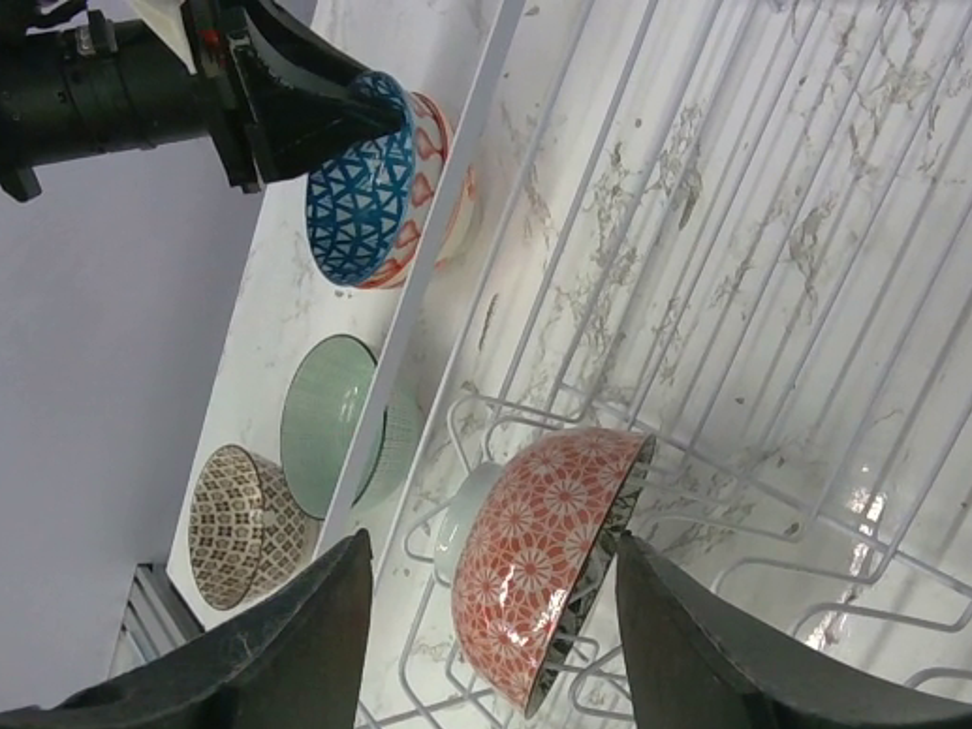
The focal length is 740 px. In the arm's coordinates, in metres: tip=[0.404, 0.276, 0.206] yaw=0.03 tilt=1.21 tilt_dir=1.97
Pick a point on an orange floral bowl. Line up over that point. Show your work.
Orange floral bowl: at (536, 555)
Spot straight below the gripper: (805, 572)
Offset right in the image ≈ -0.049 m
Offset up in the image ≈ 0.004 m
Image right, in the arm's axes = (cos(yaw), sin(yaw)) = (cos(0.03), sin(0.03)) = (1.000, 0.030)
Image up, in the arm's axes = (-sin(yaw), cos(yaw)) = (-0.030, 1.000)
Move = offset right * image right + offset up * image up = -0.049 * (1.000, 0.030) + 0.004 * (-0.030, 1.000) = (-0.049, 0.003) m
Target = tip + move = (0.404, 0.276) + (-0.049, 0.003) = (0.355, 0.279) m
Length of the move = sqrt((-0.049)^2 + 0.003^2) = 0.049 m
Lined up to begin with (within 0.02 m)? 0.049 >= 0.02, so no
